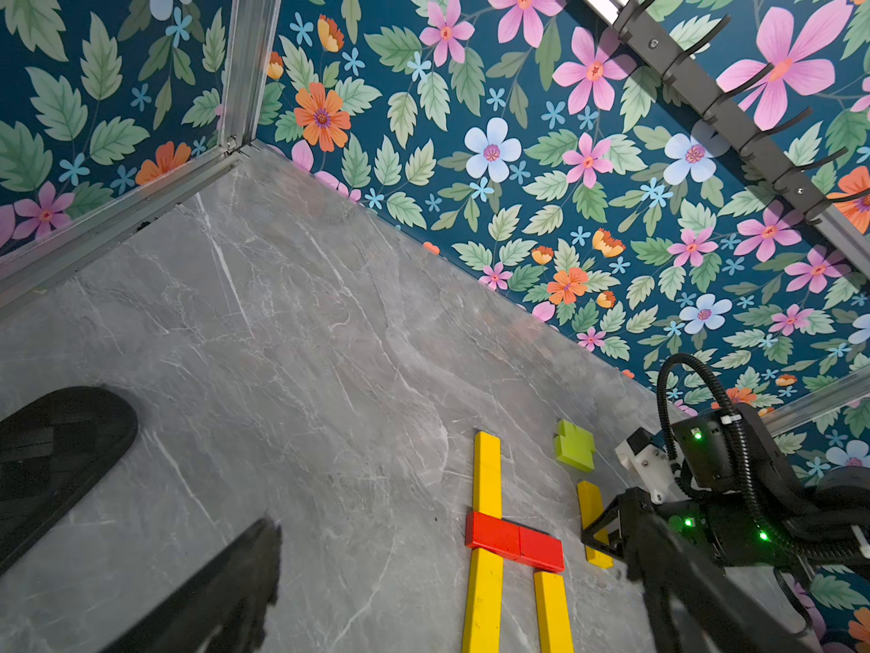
What distance is the short yellow block at (x=549, y=586) from the robot's fingertips?
A: 0.655 m
B: 1.206 m
C: 0.355 m
C
Looking at the image, how far left or right of the fingertips is the glossy yellow rectangular block at (x=488, y=443)?
A: left 0.026 m
B: right 0.026 m
B
Please estimate the fingertips' distance from the red block at (x=491, y=534).
A: 0.557 m
B: 0.176 m
C: 0.313 m
C
Distance the end effector must still advance to draw level with the glossy yellow rectangular block at (x=488, y=443)?
A: 0.269 m
B: 0.477 m
A
